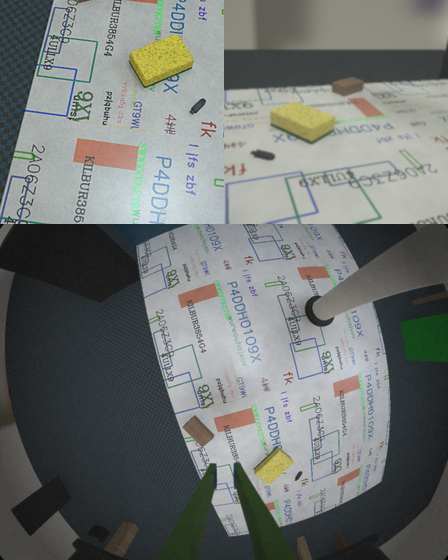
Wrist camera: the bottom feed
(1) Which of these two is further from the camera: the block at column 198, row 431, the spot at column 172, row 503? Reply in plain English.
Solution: Out of the block at column 198, row 431 and the spot at column 172, row 503, the one further from the camera is the spot at column 172, row 503.
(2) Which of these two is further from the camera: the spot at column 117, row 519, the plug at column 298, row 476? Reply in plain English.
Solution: Out of the spot at column 117, row 519 and the plug at column 298, row 476, the one further from the camera is the spot at column 117, row 519.
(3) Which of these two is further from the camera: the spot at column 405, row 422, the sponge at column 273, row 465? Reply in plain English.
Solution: Out of the spot at column 405, row 422 and the sponge at column 273, row 465, the one further from the camera is the spot at column 405, row 422.
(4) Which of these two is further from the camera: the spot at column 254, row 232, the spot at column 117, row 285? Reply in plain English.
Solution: Out of the spot at column 254, row 232 and the spot at column 117, row 285, the one further from the camera is the spot at column 117, row 285.
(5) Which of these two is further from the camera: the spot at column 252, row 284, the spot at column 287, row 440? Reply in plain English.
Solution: Out of the spot at column 252, row 284 and the spot at column 287, row 440, the one further from the camera is the spot at column 287, row 440.
